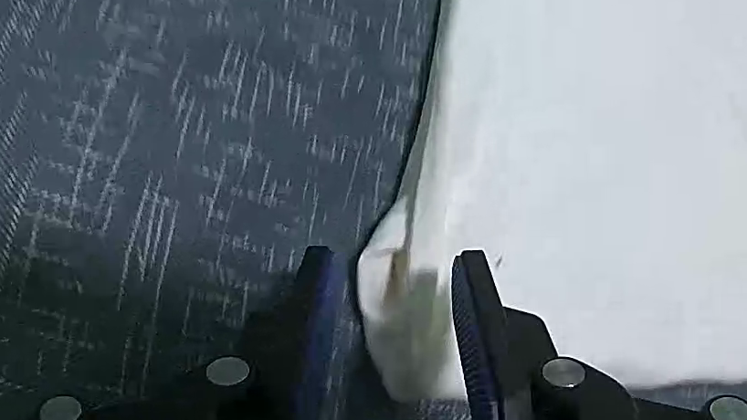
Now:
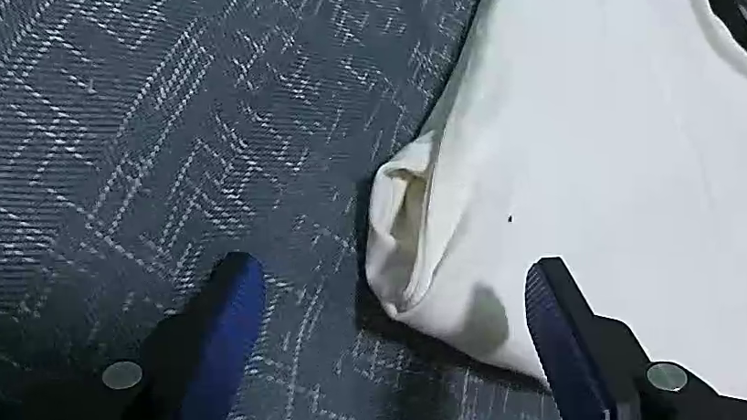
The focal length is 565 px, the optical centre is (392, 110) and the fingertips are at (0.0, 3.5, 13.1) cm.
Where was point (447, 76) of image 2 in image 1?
[417, 114]
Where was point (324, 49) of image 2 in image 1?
[286, 145]
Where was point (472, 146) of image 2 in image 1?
[452, 186]
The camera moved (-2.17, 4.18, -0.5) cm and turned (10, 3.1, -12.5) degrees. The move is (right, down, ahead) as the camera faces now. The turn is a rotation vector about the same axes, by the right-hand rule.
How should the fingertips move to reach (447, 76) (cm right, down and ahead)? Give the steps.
Same point in image 1: (417, 114)
Lens distortion: small
Corrected for the turn = (417, 114) rotated by (-10, -3.1, 12.5) degrees = (374, 215)
Parallax in y = 215 - 76 = 139 px
Pixels from centre = 215 - 110 = 105 px
Depth = (focal length * move down - pixels from centre * move ahead) / parallax = (565 * 4.18 - 105 * (-0.5)) / 139 = (2361.7 - (-52.5)) / 139 = 2414.2 / 139 = 17.4 cm
Right of the camera = (x - centre x) * depth / focal length = (447 - 392) * 17.4 / 565 = 1.7 cm
Down from the camera = (y - centre y) * depth / focal length = (76 - 110) * 17.4 / 565 = -1.0 cm
From the fingertips = (right, down, depth) - fingertips = (1.7, -1.0, 17.4) - (0.0, 3.5, 13.1) = (1.7, -4.5, 4.3) cm
Would the fingertips close on that exact spot? no
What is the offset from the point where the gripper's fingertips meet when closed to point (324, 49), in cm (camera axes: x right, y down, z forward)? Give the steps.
Same point in image 1: (286, 145)
Lens distortion: small
Corrected for the turn = (286, 145) rotated by (-10, -3.1, 12.5) degrees = (235, 218)
Parallax in y = 218 - 49 = 169 px
Pixels from centre = 218 - 110 = 108 px
Depth = (focal length * move down - pixels from centre * move ahead) / parallax = (565 * 4.18 - 108 * (-0.5)) / 169 = (2361.7 - (-54)) / 169 = 2415.7 / 169 = 14.3 cm
Right of the camera = (x - centre x) * depth / focal length = (324 - 392) * 14.3 / 565 = -1.7 cm
Down from the camera = (y - centre y) * depth / focal length = (49 - 110) * 14.3 / 565 = -1.5 cm
From the fingertips = (right, down, depth) - fingertips = (-1.7, -1.5, 14.3) - (0.0, 3.5, 13.1) = (-1.7, -5.0, 1.2) cm
Would the fingertips close on that exact spot? no
